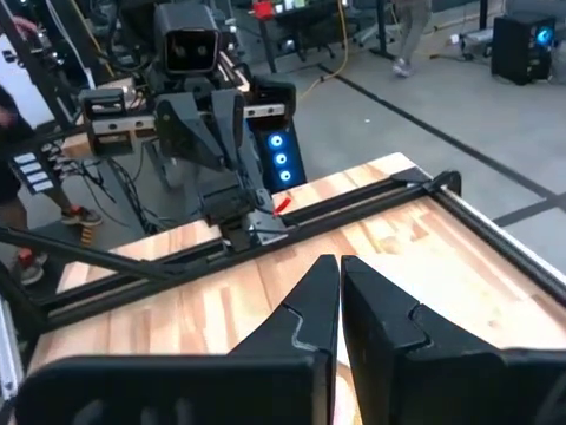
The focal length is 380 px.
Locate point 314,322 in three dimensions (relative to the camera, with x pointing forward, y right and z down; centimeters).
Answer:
(6.7, 0.6, 1.9)

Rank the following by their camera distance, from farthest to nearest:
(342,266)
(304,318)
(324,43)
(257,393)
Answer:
(324,43) → (342,266) → (304,318) → (257,393)

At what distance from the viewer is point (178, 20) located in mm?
313

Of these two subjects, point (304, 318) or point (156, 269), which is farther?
point (156, 269)

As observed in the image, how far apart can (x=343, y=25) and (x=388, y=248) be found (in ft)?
14.769

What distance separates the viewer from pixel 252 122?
0.392 metres

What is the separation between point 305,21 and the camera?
450.3cm

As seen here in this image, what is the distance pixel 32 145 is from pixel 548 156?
105.42 inches

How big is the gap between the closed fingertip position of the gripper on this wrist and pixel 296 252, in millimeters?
574

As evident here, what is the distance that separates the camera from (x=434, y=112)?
3058 millimetres

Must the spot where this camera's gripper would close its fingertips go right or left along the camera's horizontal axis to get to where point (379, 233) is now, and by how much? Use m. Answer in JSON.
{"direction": "right", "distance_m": 0.151}

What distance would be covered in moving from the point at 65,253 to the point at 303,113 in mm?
3260

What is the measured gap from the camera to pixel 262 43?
4.765 metres

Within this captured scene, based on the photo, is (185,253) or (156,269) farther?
(185,253)

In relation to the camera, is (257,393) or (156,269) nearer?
(257,393)

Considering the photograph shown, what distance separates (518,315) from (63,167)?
1711 mm

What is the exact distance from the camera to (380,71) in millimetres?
4272

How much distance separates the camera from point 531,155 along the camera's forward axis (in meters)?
2.277

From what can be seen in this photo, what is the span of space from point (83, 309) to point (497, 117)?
2.988 meters

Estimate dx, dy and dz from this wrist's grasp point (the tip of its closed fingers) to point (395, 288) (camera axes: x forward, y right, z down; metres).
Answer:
(-0.027, 0.006, -0.002)

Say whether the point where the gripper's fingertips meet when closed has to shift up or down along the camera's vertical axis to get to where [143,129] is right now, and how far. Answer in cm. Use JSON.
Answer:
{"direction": "up", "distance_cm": 8.9}

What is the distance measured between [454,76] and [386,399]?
13.621 feet

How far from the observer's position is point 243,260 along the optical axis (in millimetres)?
685

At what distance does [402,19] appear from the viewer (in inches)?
171.54

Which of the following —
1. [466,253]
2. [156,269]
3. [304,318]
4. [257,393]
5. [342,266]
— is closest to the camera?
[257,393]

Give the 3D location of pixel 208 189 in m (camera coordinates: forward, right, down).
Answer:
(0.615, -0.117, -0.036)

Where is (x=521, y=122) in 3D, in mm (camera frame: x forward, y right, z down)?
(2629, 1712, -647)
